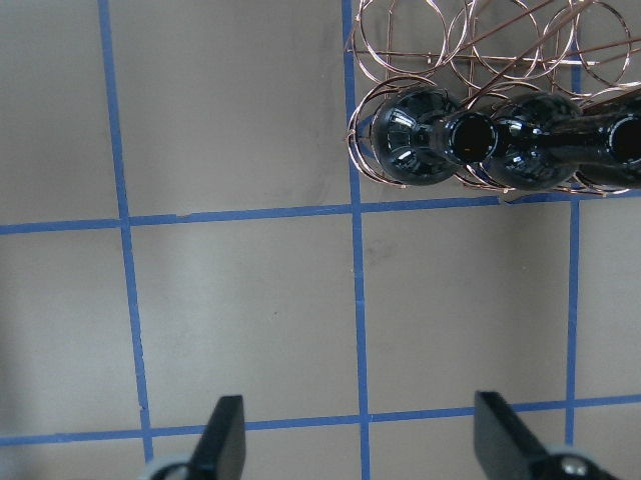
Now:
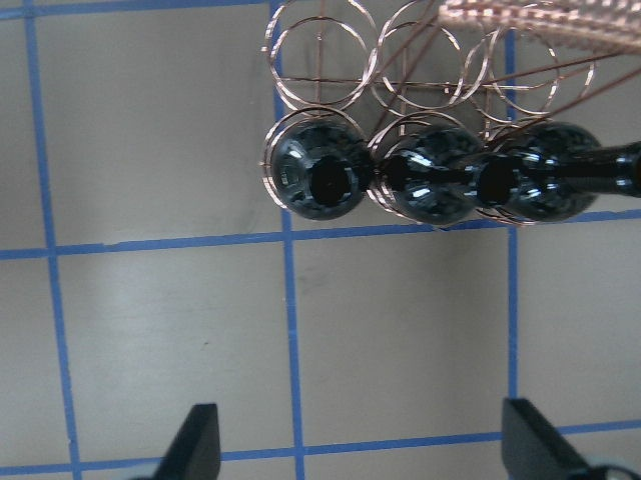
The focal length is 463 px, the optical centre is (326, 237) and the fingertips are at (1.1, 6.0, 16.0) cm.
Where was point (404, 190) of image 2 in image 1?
[504, 156]
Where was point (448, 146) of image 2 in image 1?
[551, 112]
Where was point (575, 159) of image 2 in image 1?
out of view
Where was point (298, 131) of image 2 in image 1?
[399, 99]
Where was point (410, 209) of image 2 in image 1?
[505, 175]
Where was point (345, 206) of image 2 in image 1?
[445, 172]
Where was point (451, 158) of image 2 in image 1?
[554, 123]
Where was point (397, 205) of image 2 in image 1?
[492, 171]
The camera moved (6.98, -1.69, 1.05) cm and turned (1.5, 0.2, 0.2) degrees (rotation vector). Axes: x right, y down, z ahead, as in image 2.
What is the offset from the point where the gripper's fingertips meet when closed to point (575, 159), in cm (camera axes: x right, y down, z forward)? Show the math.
Match in image 1: out of view, so can't triangulate
Depth by eye ≈ 28.9 cm
Right of the camera = (x − centre x) × depth ÷ focal length = (575 − 326) × 28.9 ÷ 463 = 15.5 cm
Down from the camera = (y − centre y) × depth ÷ focal length = (159 − 237) × 28.9 ÷ 463 = -4.9 cm
From the fingertips = (right, down, depth) − fingertips = (15.5, -4.9, 28.9) − (1.1, 6.0, 16.0) = (14.4, -10.9, 12.9) cm
Is that point where the fingertips would close? no
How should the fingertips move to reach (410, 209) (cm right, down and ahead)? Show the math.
Match in image 1: (505, 175)
Lens distortion: small
Without the rotation = (505, 175) rotated by (-1.5, -0.2, -0.2) degrees = (502, 187)
Shift in x = 502 − 410 = 92 px
Pixels from centre = 502 − 326 = 176 px
Depth = (focal length × move right − pixels from centre × move ahead) ÷ shift = (463 × 6.98 − 176 × 1.05) ÷ 92 = (3231.74 − 184.8) ÷ 92 = 3046.94 ÷ 92 = 33.1 cm
Right of the camera = (x − centre x) × depth ÷ focal length = (410 − 326) × 33.1 ÷ 463 = 6.0 cm
Down from the camera = (y − centre y) × depth ÷ focal length = (209 − 237) × 33.1 ÷ 463 = -2.0 cm
From the fingertips = (right, down, depth) − fingertips = (6.0, -2.0, 33.1) − (1.1, 6.0, 16.0) = (4.9, -8.0, 17.1) cm
Is that point where the fingertips would close? no
